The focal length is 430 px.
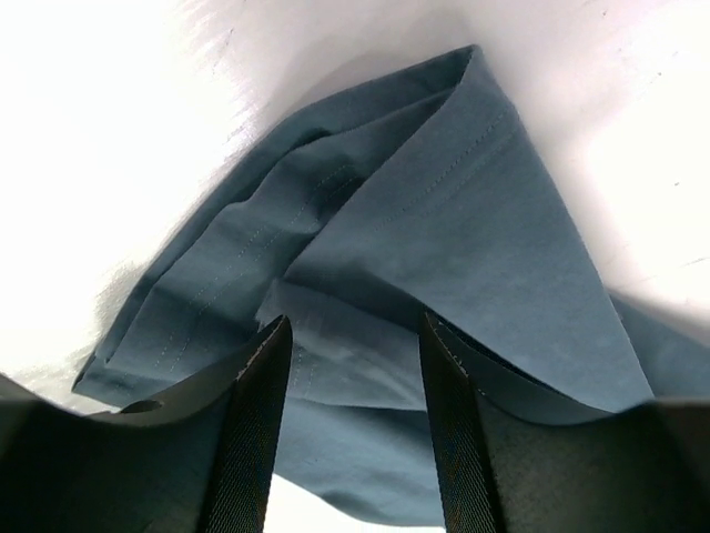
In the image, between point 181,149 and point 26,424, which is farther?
point 181,149

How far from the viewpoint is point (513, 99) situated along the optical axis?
14.4cm

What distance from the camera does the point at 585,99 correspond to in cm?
14.6

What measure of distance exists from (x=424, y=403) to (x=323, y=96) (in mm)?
135

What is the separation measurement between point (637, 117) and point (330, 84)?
10.8cm

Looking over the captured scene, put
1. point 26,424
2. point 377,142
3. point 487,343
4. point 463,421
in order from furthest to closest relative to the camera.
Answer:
point 487,343 → point 377,142 → point 463,421 → point 26,424

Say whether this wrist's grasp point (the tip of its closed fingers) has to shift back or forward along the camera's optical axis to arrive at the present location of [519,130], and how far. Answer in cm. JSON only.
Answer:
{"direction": "back", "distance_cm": 2.4}

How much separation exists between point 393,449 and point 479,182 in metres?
0.145

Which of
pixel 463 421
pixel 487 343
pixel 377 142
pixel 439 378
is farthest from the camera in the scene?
pixel 487 343

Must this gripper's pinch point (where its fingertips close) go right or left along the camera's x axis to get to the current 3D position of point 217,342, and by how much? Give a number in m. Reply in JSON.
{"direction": "left", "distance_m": 0.056}

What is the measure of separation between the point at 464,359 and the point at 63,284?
0.519 ft

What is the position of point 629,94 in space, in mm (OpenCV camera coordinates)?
(92, -60, 146)

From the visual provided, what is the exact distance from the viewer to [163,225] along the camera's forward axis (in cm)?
15.9

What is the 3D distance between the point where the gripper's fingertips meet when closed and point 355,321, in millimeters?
21

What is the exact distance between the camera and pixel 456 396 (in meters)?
0.096

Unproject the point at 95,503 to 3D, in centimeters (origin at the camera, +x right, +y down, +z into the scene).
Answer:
(-2.8, 2.5, 4.6)

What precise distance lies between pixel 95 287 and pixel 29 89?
0.243 feet

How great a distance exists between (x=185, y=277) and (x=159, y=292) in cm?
1.3

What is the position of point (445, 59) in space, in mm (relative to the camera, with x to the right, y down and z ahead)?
(26, -64, 131)

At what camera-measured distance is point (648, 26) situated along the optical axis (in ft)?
0.443

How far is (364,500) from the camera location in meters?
0.248

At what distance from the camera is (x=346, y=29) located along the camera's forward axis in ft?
0.424

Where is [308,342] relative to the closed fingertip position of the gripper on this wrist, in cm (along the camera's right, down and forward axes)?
(-1.7, 1.0, 1.9)

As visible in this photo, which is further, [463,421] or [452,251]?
[452,251]

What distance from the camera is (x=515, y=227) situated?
142 millimetres

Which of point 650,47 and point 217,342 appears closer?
point 650,47

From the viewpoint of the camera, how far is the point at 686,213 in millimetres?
174
